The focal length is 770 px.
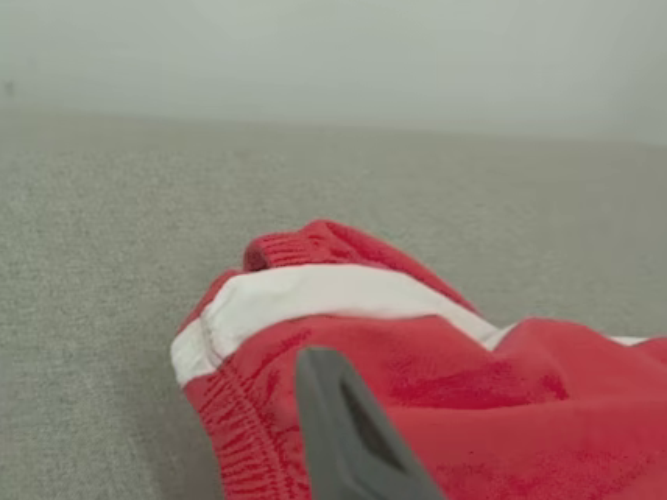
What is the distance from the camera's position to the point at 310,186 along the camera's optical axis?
0.382 meters

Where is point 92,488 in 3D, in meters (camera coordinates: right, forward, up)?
(-0.065, 0.201, -0.066)

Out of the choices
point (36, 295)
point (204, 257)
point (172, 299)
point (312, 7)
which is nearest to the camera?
point (36, 295)

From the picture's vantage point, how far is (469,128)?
29.09 inches

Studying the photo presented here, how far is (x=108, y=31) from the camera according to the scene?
493 millimetres

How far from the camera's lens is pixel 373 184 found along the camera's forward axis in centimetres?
40.8

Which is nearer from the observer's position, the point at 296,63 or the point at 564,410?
the point at 564,410

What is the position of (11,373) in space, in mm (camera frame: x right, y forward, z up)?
(-96, 216, -37)

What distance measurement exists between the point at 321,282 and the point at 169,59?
0.370 meters

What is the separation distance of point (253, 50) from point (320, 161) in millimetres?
192

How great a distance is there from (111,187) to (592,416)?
0.197m

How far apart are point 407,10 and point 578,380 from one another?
0.423 m

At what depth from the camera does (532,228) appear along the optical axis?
446mm

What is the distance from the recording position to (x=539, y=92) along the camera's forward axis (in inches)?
29.48

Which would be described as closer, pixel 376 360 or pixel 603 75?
pixel 376 360

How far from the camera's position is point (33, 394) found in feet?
0.704

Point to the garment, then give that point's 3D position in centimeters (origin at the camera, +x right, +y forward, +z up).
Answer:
[543,483], at (4.9, 19.8, -5.6)

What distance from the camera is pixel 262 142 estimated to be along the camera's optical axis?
1.307 feet
